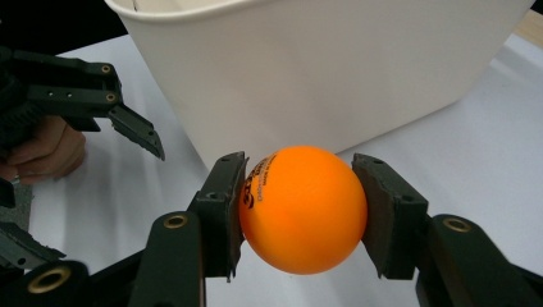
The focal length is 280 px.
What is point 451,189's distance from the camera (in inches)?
8.22

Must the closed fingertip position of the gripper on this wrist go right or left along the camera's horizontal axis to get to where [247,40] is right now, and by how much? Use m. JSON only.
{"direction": "left", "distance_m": 0.018}

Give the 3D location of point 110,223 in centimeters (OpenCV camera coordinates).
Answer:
(-12.6, 5.5, 21.8)

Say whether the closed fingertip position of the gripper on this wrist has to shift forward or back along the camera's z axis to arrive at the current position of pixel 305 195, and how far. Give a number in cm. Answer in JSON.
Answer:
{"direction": "back", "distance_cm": 4.8}

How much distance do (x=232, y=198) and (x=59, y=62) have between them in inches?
7.01

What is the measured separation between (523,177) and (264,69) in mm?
218

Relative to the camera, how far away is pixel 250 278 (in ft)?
0.61

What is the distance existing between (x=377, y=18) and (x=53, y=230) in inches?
10.60

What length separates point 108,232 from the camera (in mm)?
215

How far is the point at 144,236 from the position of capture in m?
0.21

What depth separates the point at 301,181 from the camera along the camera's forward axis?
6.6cm

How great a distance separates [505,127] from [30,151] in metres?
0.37

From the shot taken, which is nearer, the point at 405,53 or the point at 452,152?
the point at 405,53

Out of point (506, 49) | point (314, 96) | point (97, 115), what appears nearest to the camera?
point (314, 96)

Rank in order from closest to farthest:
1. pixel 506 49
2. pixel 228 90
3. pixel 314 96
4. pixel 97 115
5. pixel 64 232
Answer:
pixel 228 90
pixel 314 96
pixel 97 115
pixel 64 232
pixel 506 49

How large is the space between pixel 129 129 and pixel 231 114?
72 millimetres

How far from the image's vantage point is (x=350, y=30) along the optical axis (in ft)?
0.41

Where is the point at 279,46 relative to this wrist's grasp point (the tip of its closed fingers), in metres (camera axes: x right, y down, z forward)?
(-0.005, -0.052, 0.007)

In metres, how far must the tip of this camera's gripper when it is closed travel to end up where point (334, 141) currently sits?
0.10

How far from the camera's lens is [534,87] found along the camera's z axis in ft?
0.85

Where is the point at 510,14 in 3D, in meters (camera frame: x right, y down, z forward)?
(0.146, -0.085, 0.169)

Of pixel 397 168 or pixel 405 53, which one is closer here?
pixel 405 53

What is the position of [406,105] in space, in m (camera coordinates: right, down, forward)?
(0.102, -0.036, 0.208)

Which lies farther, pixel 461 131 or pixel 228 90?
pixel 461 131

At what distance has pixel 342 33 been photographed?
0.13 m

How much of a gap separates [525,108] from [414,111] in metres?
0.11

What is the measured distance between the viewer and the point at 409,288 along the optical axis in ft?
0.57
